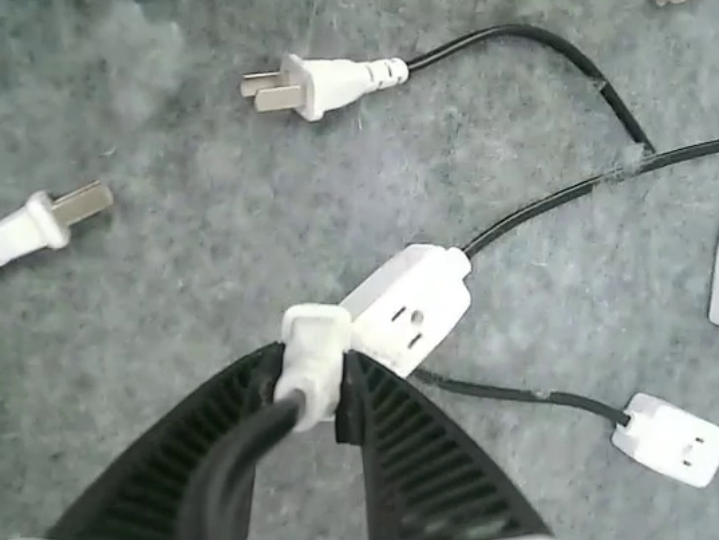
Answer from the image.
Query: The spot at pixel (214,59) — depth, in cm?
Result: Depth: 19 cm.
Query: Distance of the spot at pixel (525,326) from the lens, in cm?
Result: The camera is 25 cm from the spot at pixel (525,326).
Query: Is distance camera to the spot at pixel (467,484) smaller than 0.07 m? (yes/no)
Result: No
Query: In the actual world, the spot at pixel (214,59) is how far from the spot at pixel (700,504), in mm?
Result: About 316 mm, straight-line.
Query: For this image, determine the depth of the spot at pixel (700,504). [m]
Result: Looks like 0.31 m.
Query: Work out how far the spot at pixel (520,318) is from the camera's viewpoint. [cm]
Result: Around 25 cm.
